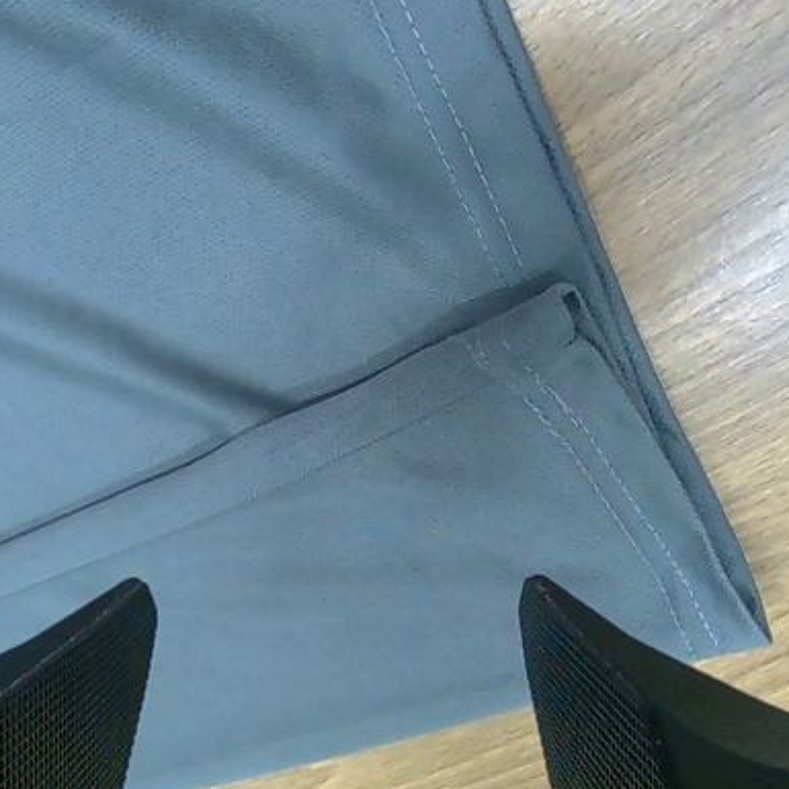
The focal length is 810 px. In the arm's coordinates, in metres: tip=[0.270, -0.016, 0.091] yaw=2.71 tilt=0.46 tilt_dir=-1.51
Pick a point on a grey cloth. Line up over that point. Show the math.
Grey cloth: at (216, 298)
Going straight down, the gripper lands at: (406, 436)
Gap right in the picture ≈ -0.052 m
Gap up in the picture ≈ 0.034 m
Picture right, in the arm's axes = (cos(yaw), sin(yaw)) = (cos(2.71), sin(2.71)) = (-0.908, 0.418)
Picture up, in the arm's axes = (-sin(yaw), cos(yaw)) = (-0.418, -0.908)
Move = gap right × picture right + gap up × picture up = -0.052 × (-0.908, 0.418) + 0.034 × (-0.418, -0.908) = (0.033, -0.053) m
New position = tip + move = (0.270, -0.016) + (0.033, -0.053) = (0.303, -0.069) m
Length of the move = √(0.033² + (-0.053)²) = 0.062 m
Lined up already (within 0.02 m)? 0.062 ≥ 0.02, so no
